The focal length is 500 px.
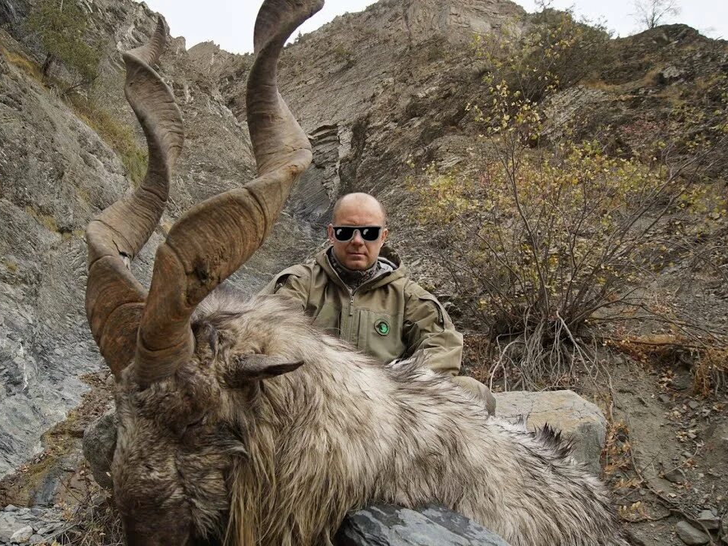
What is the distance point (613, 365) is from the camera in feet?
22.3

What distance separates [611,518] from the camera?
10.2ft

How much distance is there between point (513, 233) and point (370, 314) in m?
5.42

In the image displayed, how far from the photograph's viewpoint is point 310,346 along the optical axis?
7.26ft

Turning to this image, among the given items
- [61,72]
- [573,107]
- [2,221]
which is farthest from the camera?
[573,107]

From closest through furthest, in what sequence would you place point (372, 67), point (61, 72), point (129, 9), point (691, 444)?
1. point (691, 444)
2. point (61, 72)
3. point (129, 9)
4. point (372, 67)

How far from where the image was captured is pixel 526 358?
272 inches

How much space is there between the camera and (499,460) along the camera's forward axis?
2615mm

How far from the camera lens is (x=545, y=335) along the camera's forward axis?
7.32m

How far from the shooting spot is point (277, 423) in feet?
6.52

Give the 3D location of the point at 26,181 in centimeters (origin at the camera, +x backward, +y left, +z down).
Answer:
(-739, 512, -138)

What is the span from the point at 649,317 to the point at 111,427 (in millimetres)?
6250

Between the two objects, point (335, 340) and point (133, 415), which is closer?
point (133, 415)

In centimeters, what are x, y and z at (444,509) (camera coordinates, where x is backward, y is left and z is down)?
(-216, -34, 101)

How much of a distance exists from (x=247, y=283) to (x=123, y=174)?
145 inches

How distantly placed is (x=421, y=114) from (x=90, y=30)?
11.6 meters

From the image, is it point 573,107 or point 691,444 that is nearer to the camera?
point 691,444

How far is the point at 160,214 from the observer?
2.35 meters

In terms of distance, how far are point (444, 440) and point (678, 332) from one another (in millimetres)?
5556

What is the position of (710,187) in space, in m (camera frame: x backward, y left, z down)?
(-8.66, -5.76, -1.42)

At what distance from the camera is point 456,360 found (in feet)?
11.9

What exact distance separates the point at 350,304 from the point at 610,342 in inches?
186

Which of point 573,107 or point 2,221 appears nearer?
point 2,221
